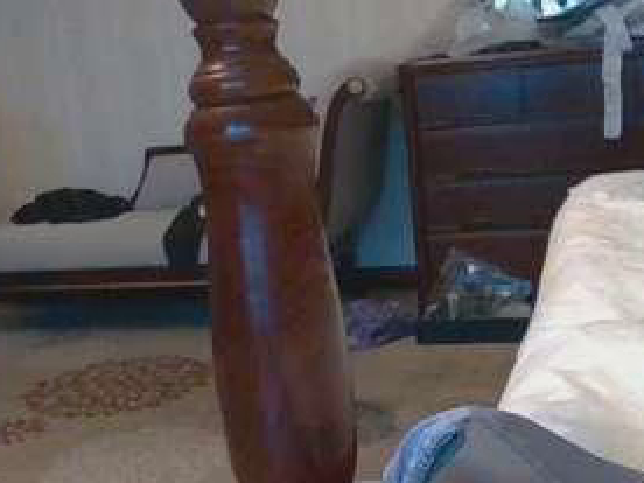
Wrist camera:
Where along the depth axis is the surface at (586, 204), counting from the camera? 4.6 feet or so.
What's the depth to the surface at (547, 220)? I'd say 10.1 feet.
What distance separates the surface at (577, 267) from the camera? The surface at (577, 267) sits about 3.3 feet away.
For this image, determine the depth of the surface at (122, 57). Around 12.9 feet.
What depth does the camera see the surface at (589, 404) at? About 2.0 feet from the camera.
